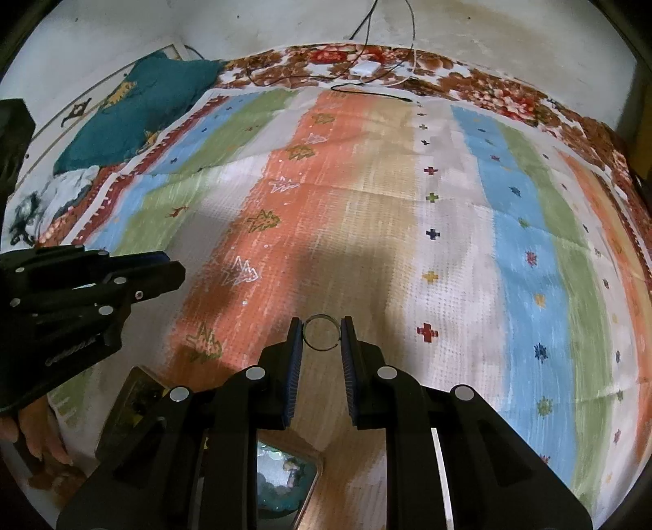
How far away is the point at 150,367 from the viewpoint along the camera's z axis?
0.186 meters

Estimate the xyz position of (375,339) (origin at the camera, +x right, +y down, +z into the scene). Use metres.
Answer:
(0.041, 0.060, 0.199)

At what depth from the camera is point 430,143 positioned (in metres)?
0.366

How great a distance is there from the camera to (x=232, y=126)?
0.441m

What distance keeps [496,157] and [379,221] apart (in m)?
0.309

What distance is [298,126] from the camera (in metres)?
0.406

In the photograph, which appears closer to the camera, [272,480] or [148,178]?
[272,480]

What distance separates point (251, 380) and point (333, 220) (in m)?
0.222

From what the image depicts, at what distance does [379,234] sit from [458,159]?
0.703ft

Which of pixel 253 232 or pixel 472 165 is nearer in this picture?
pixel 253 232

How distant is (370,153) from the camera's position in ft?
1.127

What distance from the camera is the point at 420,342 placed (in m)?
0.192

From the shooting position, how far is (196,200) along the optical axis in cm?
31.2

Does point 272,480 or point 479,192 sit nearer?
point 272,480

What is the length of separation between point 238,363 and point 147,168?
45.9 cm

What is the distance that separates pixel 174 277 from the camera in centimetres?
13.1

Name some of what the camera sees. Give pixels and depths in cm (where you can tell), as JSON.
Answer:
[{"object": "dark open lid", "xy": [131, 408], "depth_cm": 12.0}, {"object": "thin silver ring", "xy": [321, 332]}]

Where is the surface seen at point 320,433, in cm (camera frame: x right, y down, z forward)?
(-0.3, 12.8, 16.2)
